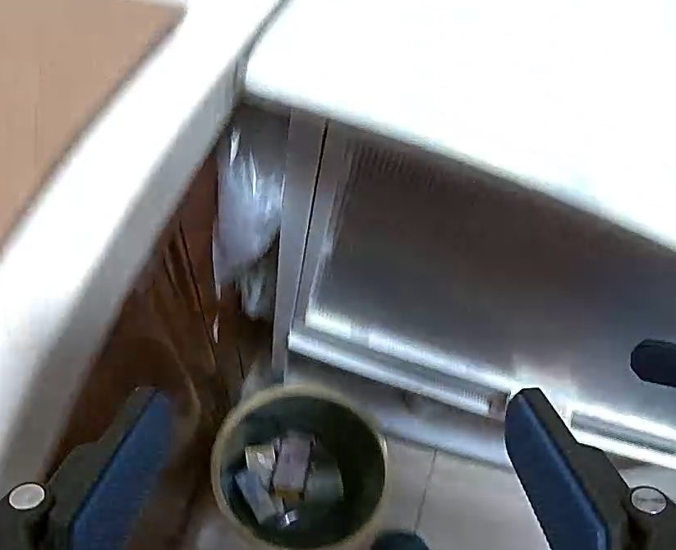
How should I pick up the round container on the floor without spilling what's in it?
Hold it by the rim on both sides and keep it upright as you lift.
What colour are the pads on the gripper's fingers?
The gripper's pads are blue.
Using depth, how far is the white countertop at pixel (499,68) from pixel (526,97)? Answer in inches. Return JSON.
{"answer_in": 0.9}
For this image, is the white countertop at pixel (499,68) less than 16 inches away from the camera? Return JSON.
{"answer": true}
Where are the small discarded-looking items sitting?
They are inside the round bin on the floor.
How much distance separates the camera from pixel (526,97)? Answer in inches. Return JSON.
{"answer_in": 9.6}
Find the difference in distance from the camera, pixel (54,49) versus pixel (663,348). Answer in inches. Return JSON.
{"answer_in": 1.1}
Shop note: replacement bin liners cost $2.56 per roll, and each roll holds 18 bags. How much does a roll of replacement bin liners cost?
A roll of replacement bin liners costs $2.56.
